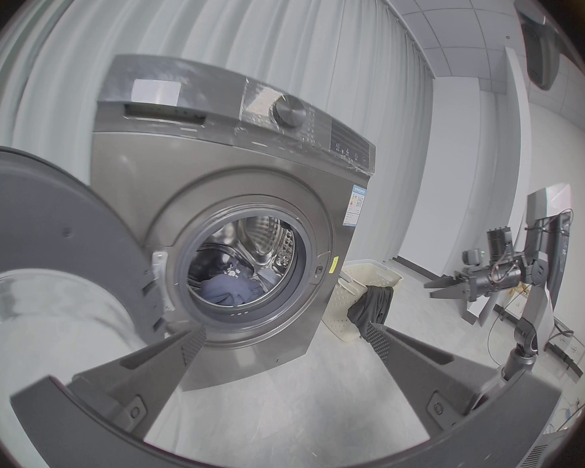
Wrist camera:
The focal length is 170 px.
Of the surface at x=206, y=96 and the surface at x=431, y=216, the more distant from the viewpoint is the surface at x=431, y=216.
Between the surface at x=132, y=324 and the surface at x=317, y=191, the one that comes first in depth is the surface at x=132, y=324.
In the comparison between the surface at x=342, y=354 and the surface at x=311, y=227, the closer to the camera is the surface at x=311, y=227.
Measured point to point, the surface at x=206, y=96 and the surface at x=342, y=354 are 40.0 inches apart.
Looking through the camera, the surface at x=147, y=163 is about 7.3 inches away.
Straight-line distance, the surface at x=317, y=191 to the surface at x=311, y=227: 3.6 inches.
